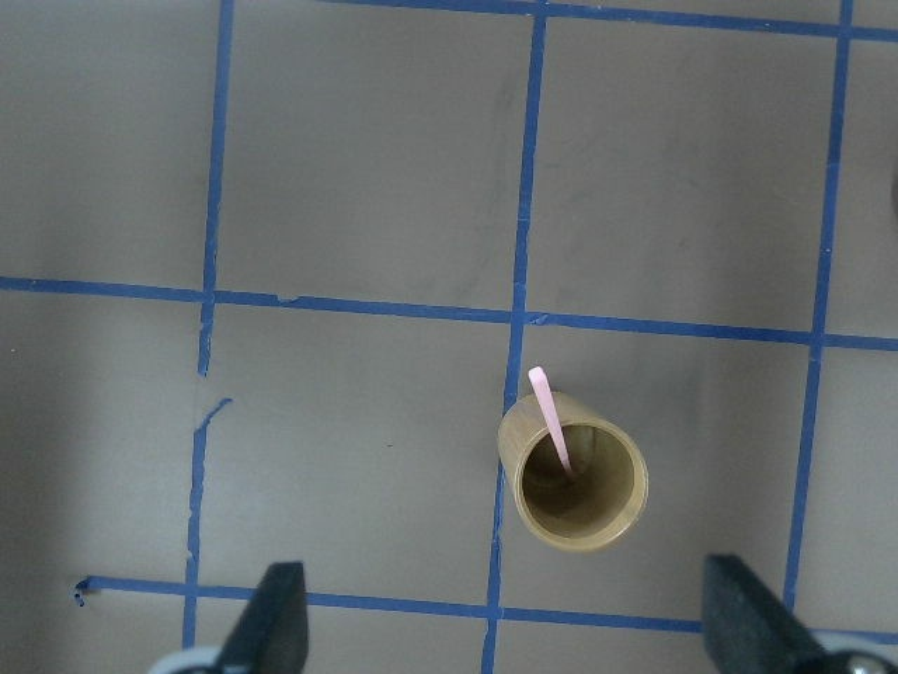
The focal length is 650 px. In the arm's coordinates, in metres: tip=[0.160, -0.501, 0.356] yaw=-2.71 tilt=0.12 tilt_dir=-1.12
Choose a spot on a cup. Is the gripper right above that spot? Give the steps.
Cup: at (581, 513)
Going straight down, the gripper lands at: (471, 415)
Offset right in the picture ≈ 0.072 m
Offset up in the picture ≈ -0.059 m
Picture right, in the arm's axes = (cos(yaw), sin(yaw)) = (cos(-2.71), sin(-2.71)) = (-0.908, -0.418)
Picture up, in the arm's axes = (-sin(yaw), cos(yaw)) = (0.418, -0.908)
Move = offset right × picture right + offset up × picture up = 0.072 × (-0.908, -0.418) + (-0.059) × (0.418, -0.908) = (-0.090, 0.023) m
New position = tip + move = (0.160, -0.501) + (-0.090, 0.023) = (0.070, -0.478) m
Distance to move = √((-0.090)² + 0.023²) = 0.093 m
Lined up (within 0.02 m)? 0.093 ≥ 0.02, so no
